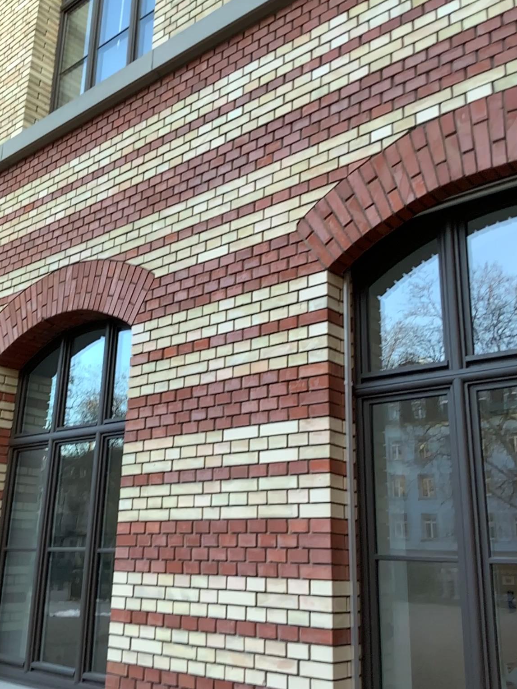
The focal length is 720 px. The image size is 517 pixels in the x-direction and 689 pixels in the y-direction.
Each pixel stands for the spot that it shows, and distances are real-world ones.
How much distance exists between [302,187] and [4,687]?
373 centimetres

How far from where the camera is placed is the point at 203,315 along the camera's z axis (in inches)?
168

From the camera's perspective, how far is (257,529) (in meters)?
3.67

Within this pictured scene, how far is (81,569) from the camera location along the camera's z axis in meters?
4.75

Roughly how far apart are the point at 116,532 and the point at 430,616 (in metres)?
1.87

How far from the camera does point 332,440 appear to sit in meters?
3.57

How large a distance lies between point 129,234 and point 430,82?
2.24m

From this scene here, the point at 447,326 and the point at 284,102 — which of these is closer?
the point at 447,326

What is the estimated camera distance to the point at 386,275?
3.95 m

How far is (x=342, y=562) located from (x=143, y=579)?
131cm

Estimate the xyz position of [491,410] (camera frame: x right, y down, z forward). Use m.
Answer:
(1.47, 0.42, 4.59)

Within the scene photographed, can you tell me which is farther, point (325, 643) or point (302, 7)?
point (302, 7)

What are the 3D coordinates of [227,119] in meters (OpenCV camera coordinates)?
(-0.20, -1.45, 4.60)

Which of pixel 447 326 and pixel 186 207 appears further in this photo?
pixel 186 207

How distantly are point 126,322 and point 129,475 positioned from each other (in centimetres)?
100

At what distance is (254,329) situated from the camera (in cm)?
400

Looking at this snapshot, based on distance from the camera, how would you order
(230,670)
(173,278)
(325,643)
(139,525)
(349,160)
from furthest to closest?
(173,278) → (139,525) → (349,160) → (230,670) → (325,643)

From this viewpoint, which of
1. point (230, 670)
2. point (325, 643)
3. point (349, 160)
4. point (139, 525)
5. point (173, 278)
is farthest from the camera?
point (173, 278)

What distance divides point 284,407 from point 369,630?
122 cm

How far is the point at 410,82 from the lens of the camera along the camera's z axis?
373 centimetres

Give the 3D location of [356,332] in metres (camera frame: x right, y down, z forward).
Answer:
(0.56, -0.07, 4.14)

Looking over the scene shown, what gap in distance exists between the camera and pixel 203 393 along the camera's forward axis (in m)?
4.12

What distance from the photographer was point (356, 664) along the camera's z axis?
3.34m
